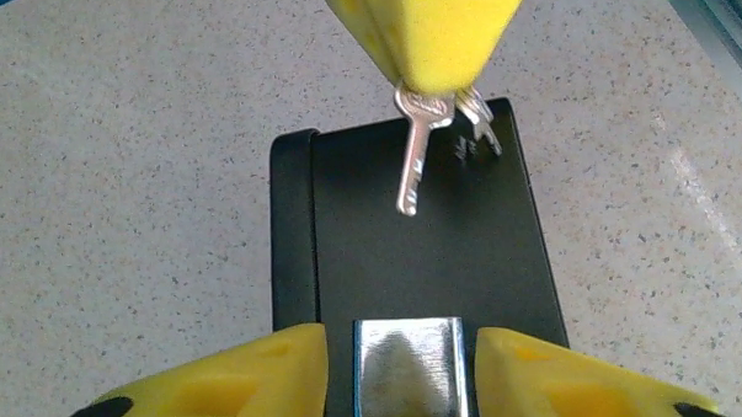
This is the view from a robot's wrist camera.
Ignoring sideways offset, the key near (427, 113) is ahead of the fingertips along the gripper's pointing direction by 33 mm.
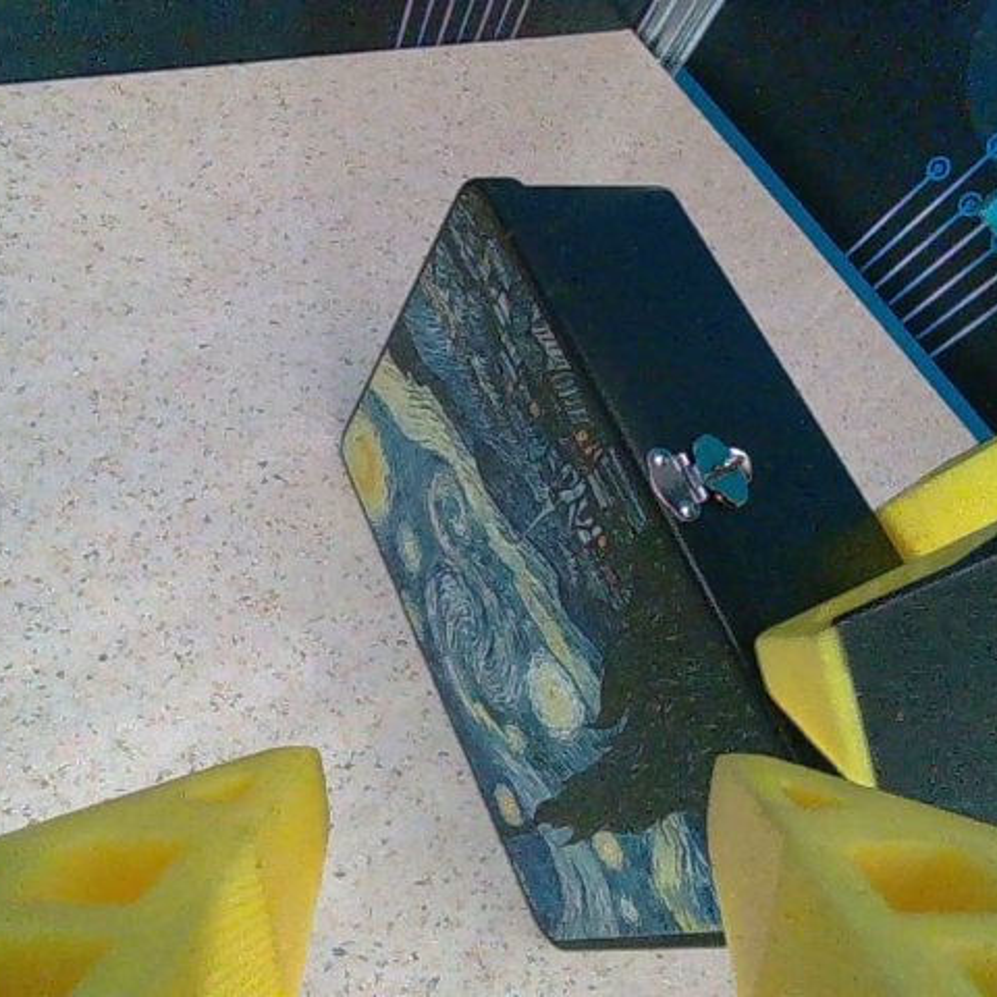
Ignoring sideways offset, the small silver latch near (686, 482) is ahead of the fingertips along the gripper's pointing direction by 142 mm.
